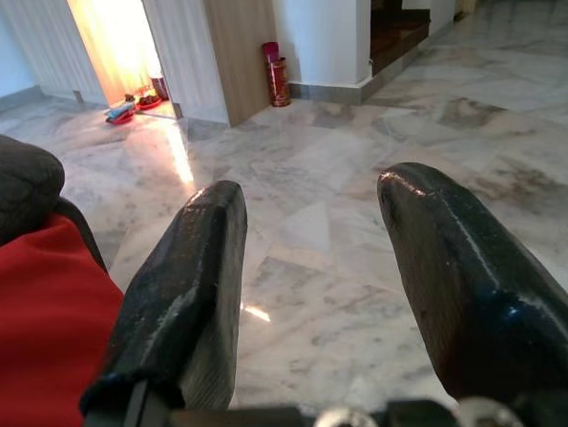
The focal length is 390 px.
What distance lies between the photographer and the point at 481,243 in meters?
0.062

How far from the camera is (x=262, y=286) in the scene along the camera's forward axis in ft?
3.250

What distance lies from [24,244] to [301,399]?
567 mm

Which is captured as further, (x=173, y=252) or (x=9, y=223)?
(x=9, y=223)

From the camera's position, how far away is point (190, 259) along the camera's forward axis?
6.2 centimetres

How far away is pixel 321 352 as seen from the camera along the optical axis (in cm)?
82.1

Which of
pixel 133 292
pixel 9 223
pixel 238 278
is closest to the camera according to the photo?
pixel 133 292

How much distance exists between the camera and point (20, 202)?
1.366 feet

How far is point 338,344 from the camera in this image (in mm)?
832

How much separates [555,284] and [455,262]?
1.6 centimetres

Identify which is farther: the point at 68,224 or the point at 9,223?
the point at 68,224

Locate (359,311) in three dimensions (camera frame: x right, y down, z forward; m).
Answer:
(0.173, 0.227, 0.891)

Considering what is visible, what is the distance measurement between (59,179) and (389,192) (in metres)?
0.478

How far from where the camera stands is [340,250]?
1062 mm

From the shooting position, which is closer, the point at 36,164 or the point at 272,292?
the point at 36,164

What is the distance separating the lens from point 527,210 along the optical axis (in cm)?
110.6

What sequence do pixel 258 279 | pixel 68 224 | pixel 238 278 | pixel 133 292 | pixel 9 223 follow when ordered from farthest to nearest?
pixel 258 279
pixel 68 224
pixel 9 223
pixel 238 278
pixel 133 292

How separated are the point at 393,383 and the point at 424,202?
30.57 inches

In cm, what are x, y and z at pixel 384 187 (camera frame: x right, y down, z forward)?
(2.6, -0.7, 9.9)

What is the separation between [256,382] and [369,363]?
0.771ft

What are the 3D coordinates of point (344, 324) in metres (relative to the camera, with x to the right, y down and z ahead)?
(0.135, 0.249, 0.870)

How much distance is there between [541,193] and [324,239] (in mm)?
680

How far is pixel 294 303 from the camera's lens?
93.3 cm
